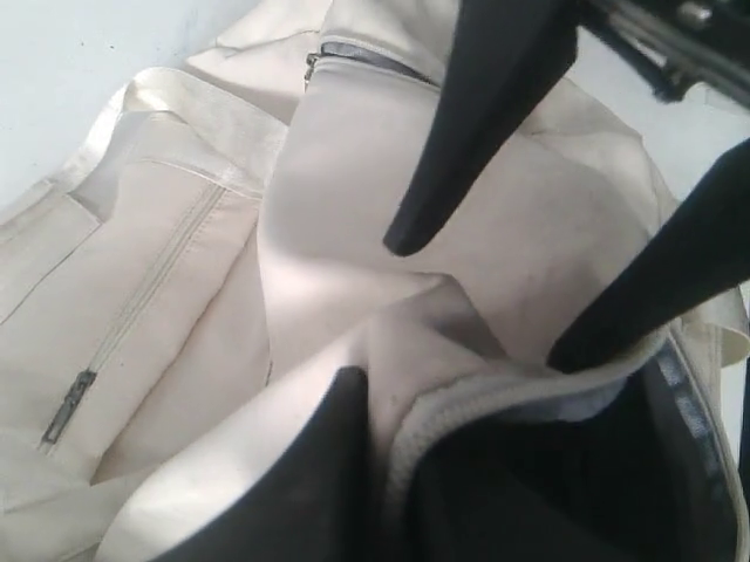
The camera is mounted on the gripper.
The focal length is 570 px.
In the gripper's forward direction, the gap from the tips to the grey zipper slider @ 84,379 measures 17.9 cm.
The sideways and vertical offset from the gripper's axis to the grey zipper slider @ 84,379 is 16.2 cm to the left and 10.7 cm down.
